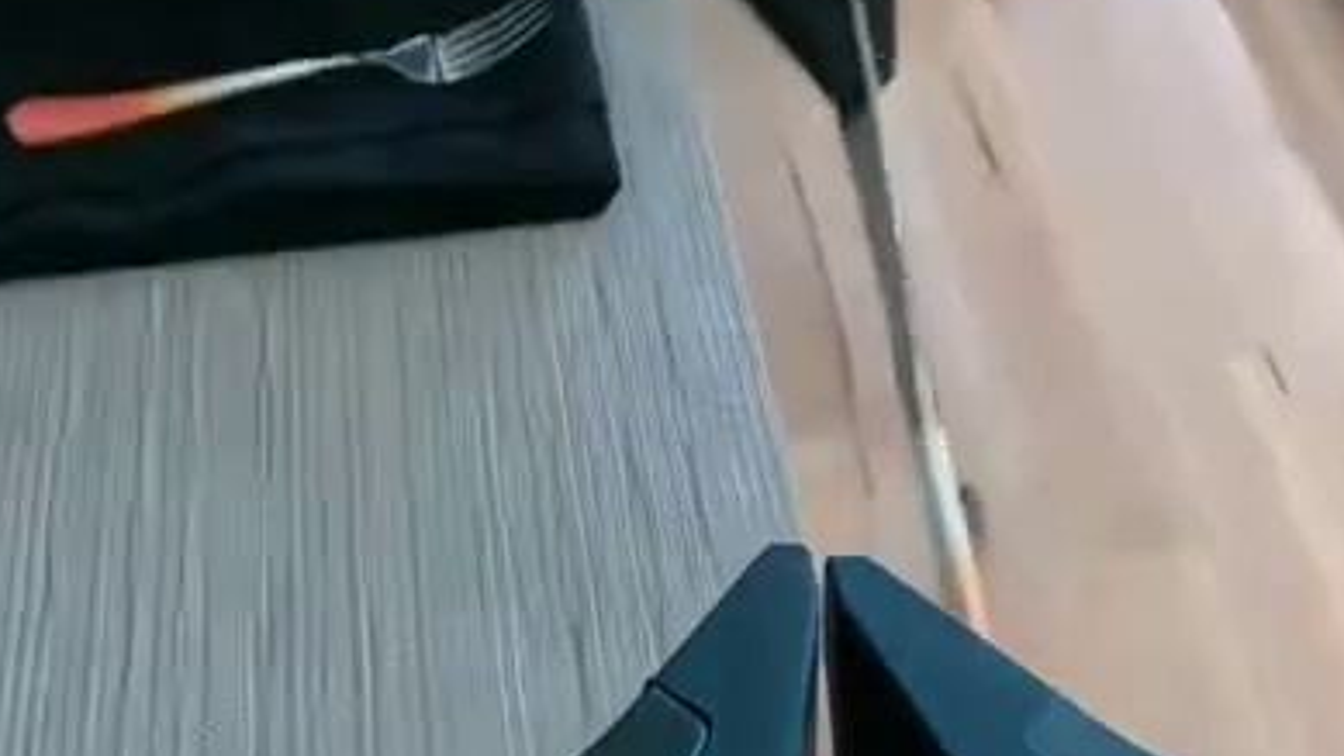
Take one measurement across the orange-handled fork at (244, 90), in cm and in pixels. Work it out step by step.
Real span ≈ 16.8 cm
Edge pixels: (18, 140), (547, 24)
Span in the image = √((547 − 18)² + (140 − 24)²) = 542 px
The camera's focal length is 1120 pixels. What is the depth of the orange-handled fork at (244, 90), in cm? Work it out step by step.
Distance = focal length × real span ÷ span in the image = 1120 × 16.8 ÷ 542 = 34.7 cm
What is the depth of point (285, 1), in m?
0.373
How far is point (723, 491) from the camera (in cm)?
30.9
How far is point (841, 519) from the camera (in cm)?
30.7
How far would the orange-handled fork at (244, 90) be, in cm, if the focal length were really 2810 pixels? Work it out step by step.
Distance = focal length × real span ÷ span in the image = 2810 × 16.8 ÷ 542 = 87.1 cm
